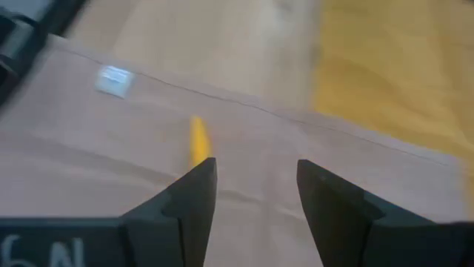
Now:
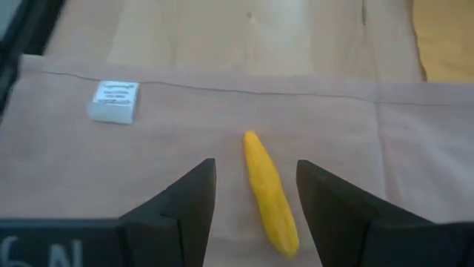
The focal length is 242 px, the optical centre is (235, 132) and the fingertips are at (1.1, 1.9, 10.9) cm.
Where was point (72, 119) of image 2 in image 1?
[83, 88]
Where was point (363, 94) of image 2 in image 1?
[272, 110]
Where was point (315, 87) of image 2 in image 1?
[244, 100]
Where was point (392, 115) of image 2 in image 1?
[288, 128]
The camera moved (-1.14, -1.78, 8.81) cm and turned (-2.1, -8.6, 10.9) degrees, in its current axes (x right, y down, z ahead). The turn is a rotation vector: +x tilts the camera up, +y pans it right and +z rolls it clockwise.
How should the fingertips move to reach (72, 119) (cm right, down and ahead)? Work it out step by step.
Same point in image 1: (83, 88)
Lens distortion: small
Corrected for the turn = (83, 88) rotated by (2.1, 8.6, -10.9) degrees = (123, 107)
Shift in x = 123 - 72 = 51 px
Pixels from centre = 123 - 235 = -112 px
Depth = (focal length * move right - pixels from centre * move ahead) / shift = (242 * (-1.14) - (-112) * 8.81) / 51 = (-275.88 - (-986.72)) / 51 = 710.84 / 51 = 13.9 cm
Right of the camera = (x - centre x) * depth / focal length = (72 - 235) * 13.9 / 242 = -9.4 cm
Down from the camera = (y - centre y) * depth / focal length = (119 - 132) * 13.9 / 242 = -0.7 cm
Offset = (right, down, depth) - fingertips = (-9.4, -0.7, 13.9) - (1.1, 1.9, 10.9) = (-10.5, -2.6, 3.0) cm
Between the fingers? no
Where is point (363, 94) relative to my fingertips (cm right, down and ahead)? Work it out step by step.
Same point in image 1: (272, 110)
Lens distortion: small
Corrected for the turn = (272, 110) rotated by (2.1, 8.6, -10.9) degrees = (304, 90)
Shift in x = 304 - 363 = -59 px
Pixels from centre = 304 - 235 = 69 px
Depth = (focal length * move right - pixels from centre * move ahead) / shift = (242 * (-1.14) - 69 * 8.81) / (-59) = (-275.88 - 607.89) / (-59) = -883.77 / (-59) = 15.0 cm
Right of the camera = (x - centre x) * depth / focal length = (363 - 235) * 15.0 / 242 = 7.9 cm
Down from the camera = (y - centre y) * depth / focal length = (94 - 132) * 15.0 / 242 = -2.4 cm
Offset = (right, down, depth) - fingertips = (7.9, -2.4, 15.0) - (1.1, 1.9, 10.9) = (6.8, -4.3, 4.1) cm
Between the fingers? no
